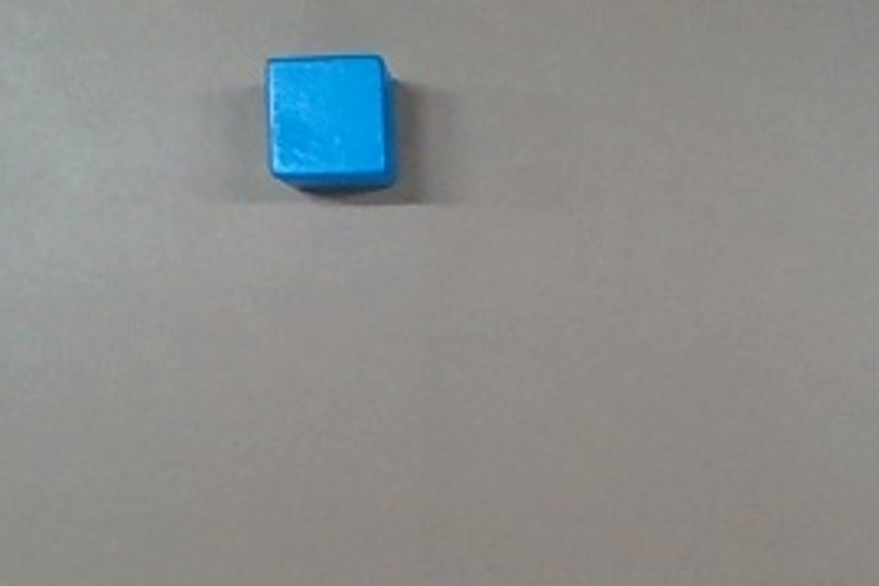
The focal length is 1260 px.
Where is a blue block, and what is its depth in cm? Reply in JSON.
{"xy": [333, 102], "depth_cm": 51.6}
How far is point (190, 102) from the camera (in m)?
0.569
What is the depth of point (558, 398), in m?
0.577
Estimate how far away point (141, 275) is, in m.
0.576
